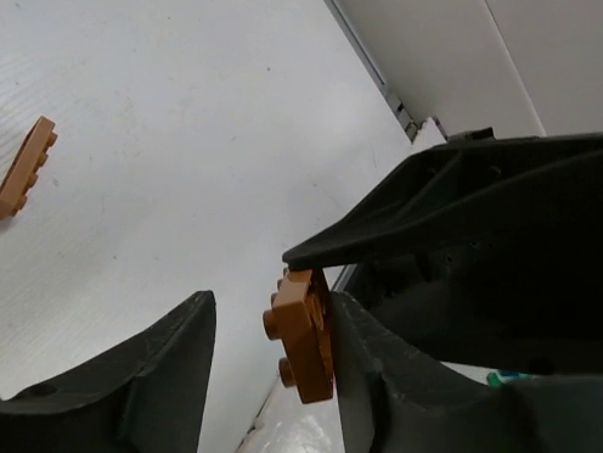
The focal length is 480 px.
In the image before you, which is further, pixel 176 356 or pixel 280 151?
pixel 280 151

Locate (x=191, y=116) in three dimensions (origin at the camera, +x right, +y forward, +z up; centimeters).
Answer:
(-9.7, 41.9, 9.6)

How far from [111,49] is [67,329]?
0.726 ft

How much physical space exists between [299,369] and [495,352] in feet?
0.227

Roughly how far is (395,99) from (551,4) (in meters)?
0.222

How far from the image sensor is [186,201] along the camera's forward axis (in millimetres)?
393

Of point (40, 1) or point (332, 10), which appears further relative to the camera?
point (332, 10)

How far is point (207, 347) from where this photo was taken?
0.133 metres

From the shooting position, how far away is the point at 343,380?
108mm

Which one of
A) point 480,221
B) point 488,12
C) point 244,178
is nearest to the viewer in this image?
point 480,221

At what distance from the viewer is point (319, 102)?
0.558 meters

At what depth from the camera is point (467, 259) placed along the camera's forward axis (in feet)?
0.658

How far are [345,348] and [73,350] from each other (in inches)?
10.17

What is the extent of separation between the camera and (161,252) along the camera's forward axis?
1.196 feet

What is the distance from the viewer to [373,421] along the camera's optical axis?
70mm

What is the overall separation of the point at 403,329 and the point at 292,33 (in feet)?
1.526

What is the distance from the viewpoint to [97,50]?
36.9cm

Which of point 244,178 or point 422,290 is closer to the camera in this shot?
point 422,290

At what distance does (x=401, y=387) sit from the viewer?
0.073 meters

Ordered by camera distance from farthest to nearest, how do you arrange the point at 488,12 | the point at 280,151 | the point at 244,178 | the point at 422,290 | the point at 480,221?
the point at 488,12, the point at 280,151, the point at 244,178, the point at 422,290, the point at 480,221

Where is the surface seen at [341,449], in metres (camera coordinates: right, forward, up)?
(0.037, 0.439, -0.211)

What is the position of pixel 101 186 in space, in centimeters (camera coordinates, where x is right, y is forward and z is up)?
(-14.6, 34.3, 2.9)

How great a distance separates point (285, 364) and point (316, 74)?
1.575 feet
